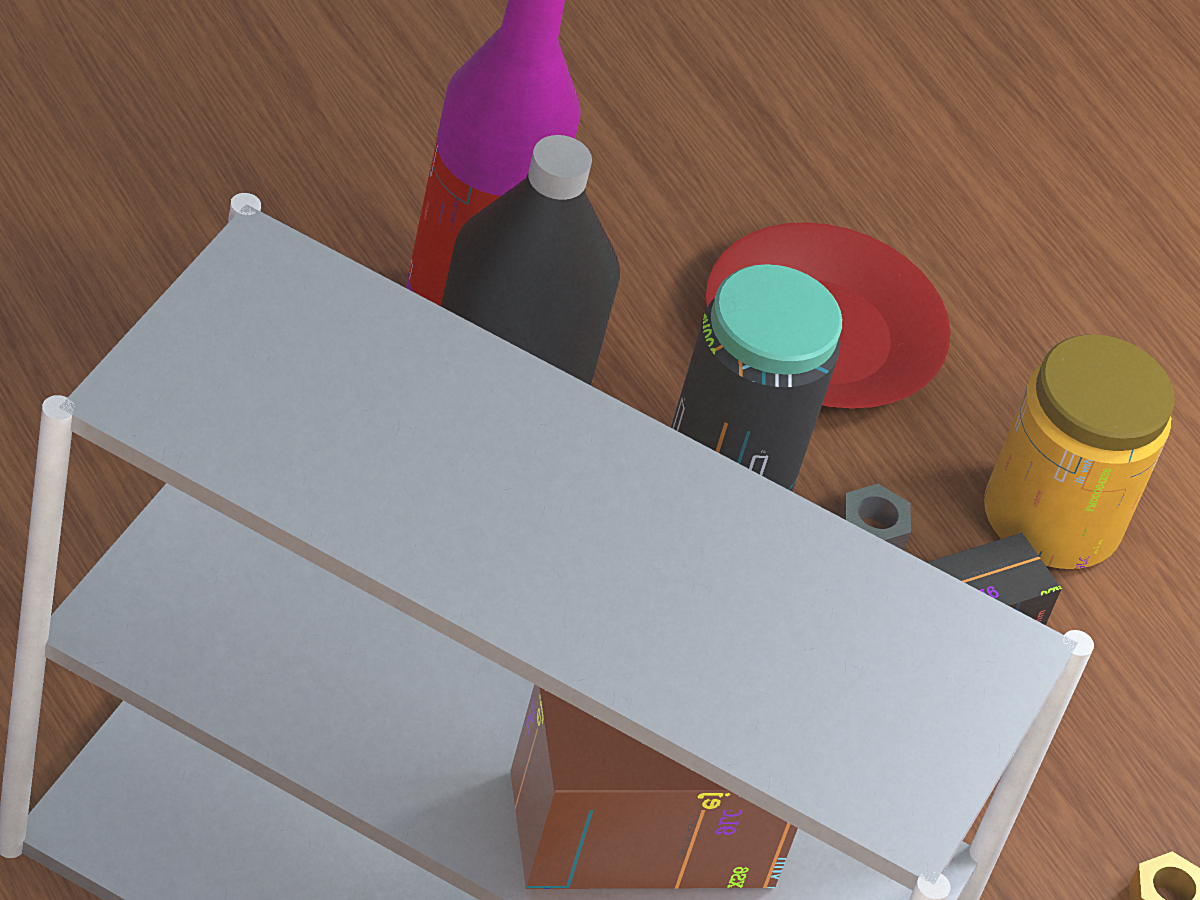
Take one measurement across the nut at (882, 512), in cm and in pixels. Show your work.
True size ≈ 4.2 cm
Endpoints: (846, 494), (910, 527)
Apparent size = √((910 − 846)² + (527 − 494)²) = 72 px
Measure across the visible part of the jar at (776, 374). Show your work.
True size ≈ 7.7 cm
Endpoints: (694, 347), (826, 391)
Apparent size = √((826 − 694)² + (391 − 347)²) = 139 px
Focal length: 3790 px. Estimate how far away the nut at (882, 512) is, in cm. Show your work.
Depth = focal length × true size ÷ apparent size = 3790 × 4.2 ÷ 72 = 221.1 cm
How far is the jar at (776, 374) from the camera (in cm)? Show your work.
Depth = focal length × true size ÷ apparent size = 3790 × 7.7 ÷ 139 = 209.9 cm
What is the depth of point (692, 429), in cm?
213.5
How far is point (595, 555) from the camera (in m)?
1.70
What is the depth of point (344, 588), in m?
1.87
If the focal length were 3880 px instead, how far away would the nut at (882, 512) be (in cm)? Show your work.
Depth = focal length × true size ÷ apparent size = 3880 × 4.2 ÷ 72 = 226.3 cm
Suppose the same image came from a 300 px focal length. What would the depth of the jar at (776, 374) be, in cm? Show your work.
Depth = focal length × true size ÷ apparent size = 300 × 7.7 ÷ 139 = 16.6 cm
